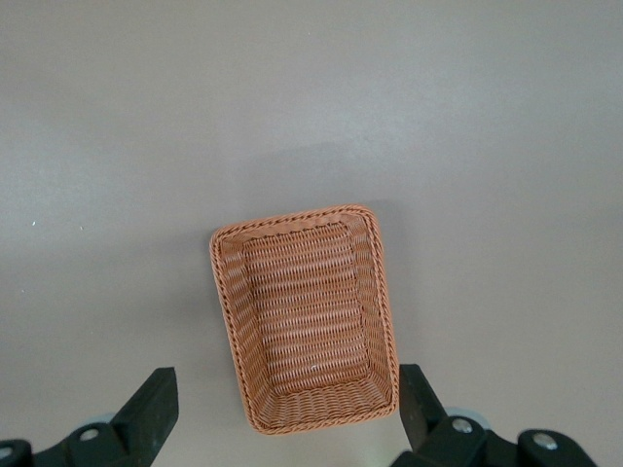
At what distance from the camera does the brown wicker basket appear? 60.6 cm
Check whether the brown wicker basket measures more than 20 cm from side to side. Yes
